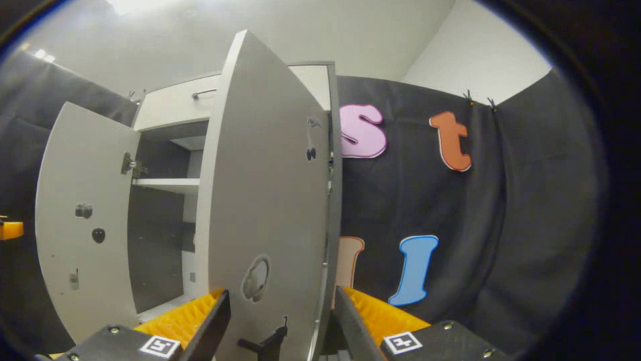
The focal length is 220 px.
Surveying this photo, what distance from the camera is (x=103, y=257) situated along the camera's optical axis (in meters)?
0.254

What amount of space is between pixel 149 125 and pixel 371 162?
2.164ft

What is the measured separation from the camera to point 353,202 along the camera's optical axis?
660 mm

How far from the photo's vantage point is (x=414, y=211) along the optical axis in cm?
64.4

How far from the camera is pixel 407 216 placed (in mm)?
644

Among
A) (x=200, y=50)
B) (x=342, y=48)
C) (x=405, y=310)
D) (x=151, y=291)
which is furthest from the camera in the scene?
(x=342, y=48)

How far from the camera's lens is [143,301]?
1.139 ft

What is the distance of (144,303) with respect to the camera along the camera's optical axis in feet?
1.149

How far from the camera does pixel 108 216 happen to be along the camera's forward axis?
0.296m

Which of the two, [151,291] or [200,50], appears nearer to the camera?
[151,291]

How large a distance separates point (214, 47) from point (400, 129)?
63.38 inches

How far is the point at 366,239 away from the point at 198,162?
64.3cm

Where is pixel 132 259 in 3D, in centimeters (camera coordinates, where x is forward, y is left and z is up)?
(35.4, 47.6, -22.4)

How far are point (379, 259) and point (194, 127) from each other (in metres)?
0.682

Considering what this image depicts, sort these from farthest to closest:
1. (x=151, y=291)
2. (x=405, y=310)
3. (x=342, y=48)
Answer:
(x=342, y=48)
(x=405, y=310)
(x=151, y=291)

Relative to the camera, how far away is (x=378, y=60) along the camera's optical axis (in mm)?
1674

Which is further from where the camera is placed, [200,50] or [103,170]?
[200,50]

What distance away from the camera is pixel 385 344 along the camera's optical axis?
62mm

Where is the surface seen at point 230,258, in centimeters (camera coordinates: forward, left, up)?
(13.8, 6.5, -6.5)

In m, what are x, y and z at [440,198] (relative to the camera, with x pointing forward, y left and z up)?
(0.643, -0.410, -0.055)

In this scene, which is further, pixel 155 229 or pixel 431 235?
pixel 431 235

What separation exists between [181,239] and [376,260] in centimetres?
67.4

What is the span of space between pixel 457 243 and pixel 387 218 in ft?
0.990
